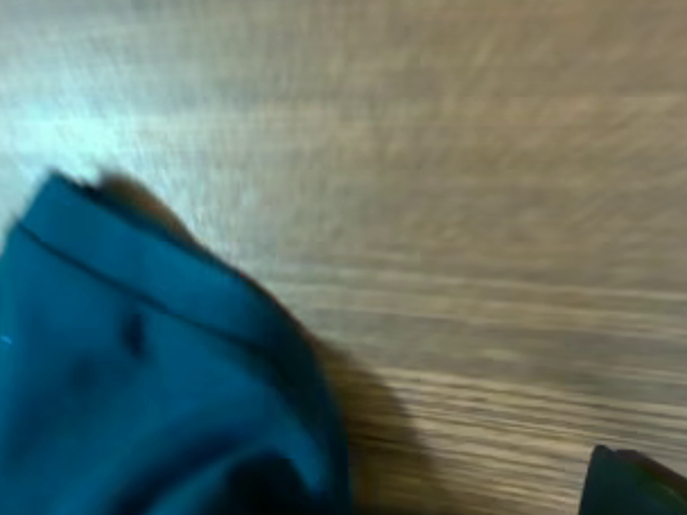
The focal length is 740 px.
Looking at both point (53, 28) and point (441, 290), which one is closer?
point (441, 290)

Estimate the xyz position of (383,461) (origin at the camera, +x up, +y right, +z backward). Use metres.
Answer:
(-0.052, 0.009, -0.194)

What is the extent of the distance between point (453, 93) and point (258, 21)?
0.183 ft

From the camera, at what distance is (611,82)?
0.171 metres

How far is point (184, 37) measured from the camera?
0.653 ft

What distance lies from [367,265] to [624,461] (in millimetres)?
104

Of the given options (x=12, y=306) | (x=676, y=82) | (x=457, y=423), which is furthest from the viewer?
(x=12, y=306)

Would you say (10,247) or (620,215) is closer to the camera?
(620,215)

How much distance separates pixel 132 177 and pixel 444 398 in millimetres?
105

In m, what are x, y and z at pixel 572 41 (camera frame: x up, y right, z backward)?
(0.050, 0.052, -0.172)

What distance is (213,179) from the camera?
0.656 ft

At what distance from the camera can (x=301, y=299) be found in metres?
0.196

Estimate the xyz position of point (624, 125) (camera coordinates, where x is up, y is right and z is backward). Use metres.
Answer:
(0.030, 0.063, -0.171)

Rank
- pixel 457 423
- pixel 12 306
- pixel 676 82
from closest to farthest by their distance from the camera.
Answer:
pixel 676 82 → pixel 457 423 → pixel 12 306

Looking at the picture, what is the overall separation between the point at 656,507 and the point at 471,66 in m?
0.119

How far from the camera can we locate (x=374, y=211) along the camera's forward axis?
0.618ft

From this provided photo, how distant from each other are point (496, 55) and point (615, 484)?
113 millimetres

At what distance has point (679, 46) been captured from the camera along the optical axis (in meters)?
0.166

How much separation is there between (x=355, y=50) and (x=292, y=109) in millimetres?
22

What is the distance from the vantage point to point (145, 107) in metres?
0.204

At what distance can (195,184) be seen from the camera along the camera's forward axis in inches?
7.94

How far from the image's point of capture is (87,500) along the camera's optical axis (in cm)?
19.5
